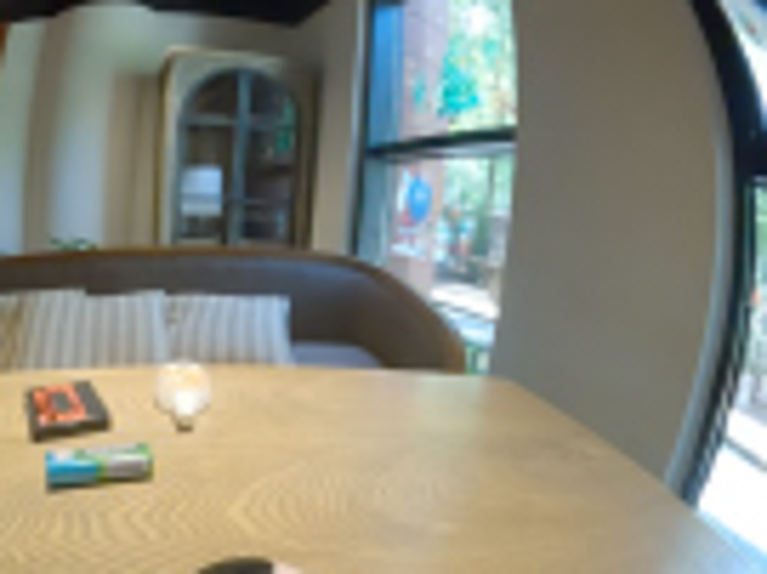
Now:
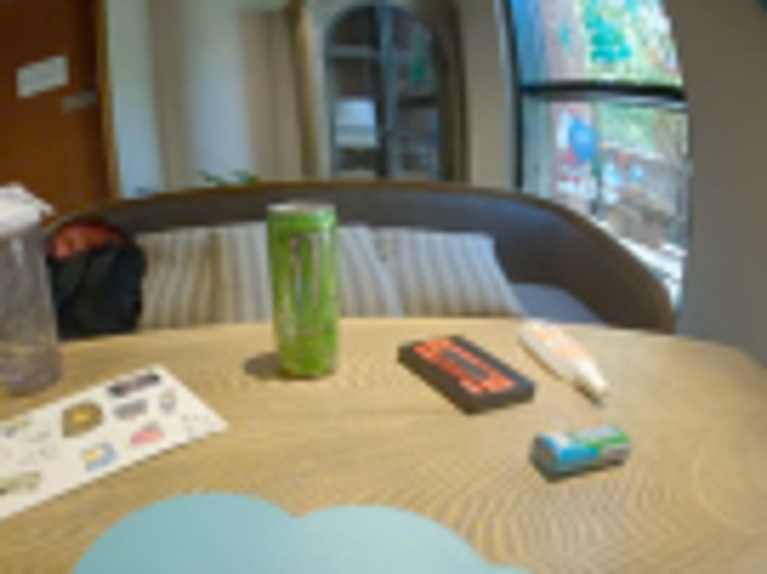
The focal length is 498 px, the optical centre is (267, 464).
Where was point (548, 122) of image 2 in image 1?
[389, 183]
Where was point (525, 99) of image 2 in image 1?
[369, 162]
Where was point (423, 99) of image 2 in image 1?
[283, 167]
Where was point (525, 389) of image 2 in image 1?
[99, 420]
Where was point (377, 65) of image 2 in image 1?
[231, 132]
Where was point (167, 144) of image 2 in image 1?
[30, 207]
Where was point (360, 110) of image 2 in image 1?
[208, 178]
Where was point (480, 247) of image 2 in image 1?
[270, 308]
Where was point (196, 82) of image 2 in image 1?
[63, 146]
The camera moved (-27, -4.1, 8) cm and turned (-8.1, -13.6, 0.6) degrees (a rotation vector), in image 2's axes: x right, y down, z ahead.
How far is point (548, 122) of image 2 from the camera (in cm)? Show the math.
In image 1: (389, 183)
Lens distortion: too large to triangulate
Estimated depth ≈ 153.6 cm
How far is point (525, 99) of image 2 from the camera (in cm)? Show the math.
In image 1: (369, 162)
Lens distortion: too large to triangulate
Estimated depth ≈ 154.2 cm
